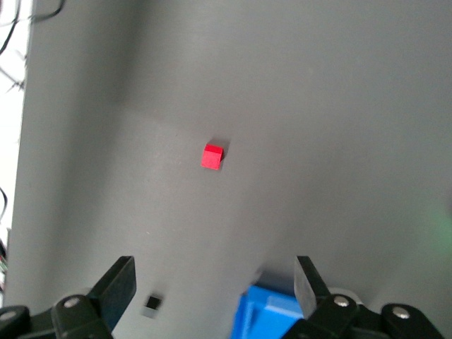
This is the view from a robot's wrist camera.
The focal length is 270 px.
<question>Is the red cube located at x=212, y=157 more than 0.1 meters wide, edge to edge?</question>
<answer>No.</answer>
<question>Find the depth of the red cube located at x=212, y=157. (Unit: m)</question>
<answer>0.541 meters.</answer>
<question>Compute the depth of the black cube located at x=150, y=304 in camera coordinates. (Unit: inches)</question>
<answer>28.1 inches.</answer>
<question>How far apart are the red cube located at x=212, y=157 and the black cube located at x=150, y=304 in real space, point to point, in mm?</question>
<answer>451 millimeters.</answer>
